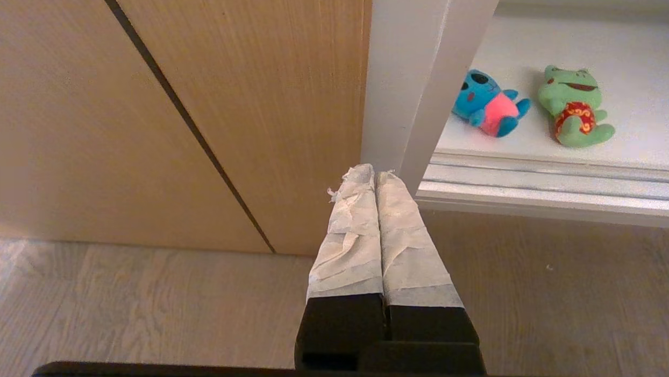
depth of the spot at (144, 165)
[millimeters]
382 mm.

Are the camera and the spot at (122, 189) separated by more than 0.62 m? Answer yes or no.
No.

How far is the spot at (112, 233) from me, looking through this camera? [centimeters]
That's 62.8 cm.

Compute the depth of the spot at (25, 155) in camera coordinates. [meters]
Roughly 0.377 m.

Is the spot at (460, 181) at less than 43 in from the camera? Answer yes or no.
Yes.

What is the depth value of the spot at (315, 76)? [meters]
Approximately 0.248 m.

